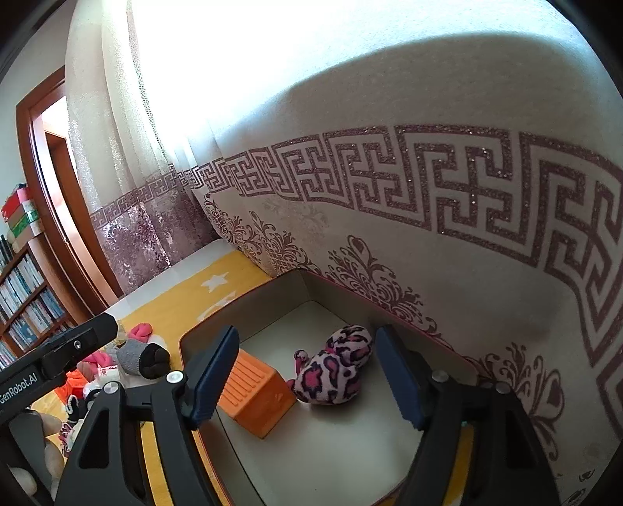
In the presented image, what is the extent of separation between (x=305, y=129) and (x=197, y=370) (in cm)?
14.2

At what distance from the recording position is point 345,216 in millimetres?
154

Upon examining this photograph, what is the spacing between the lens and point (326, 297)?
11.06 inches

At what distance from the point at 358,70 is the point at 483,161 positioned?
67mm

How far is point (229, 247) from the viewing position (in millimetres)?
603

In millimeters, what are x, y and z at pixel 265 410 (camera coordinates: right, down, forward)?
(-34, 120, 171)

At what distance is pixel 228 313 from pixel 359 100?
0.255 metres

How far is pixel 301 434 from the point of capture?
0.171m

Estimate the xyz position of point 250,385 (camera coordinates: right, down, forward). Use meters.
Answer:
(-0.044, 0.095, 0.170)

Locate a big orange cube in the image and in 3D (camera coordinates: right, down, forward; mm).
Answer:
(256, 397), at (-38, 101, 162)

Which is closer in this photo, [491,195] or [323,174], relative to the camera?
[491,195]

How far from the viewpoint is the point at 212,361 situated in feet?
0.279

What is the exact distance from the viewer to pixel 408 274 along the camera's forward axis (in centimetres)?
13.5

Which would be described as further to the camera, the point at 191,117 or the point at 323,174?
the point at 191,117

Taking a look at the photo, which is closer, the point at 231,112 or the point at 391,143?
the point at 391,143

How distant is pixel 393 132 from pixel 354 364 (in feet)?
0.552

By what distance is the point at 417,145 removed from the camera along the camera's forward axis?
0.083 meters

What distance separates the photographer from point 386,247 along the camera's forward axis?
0.451 feet
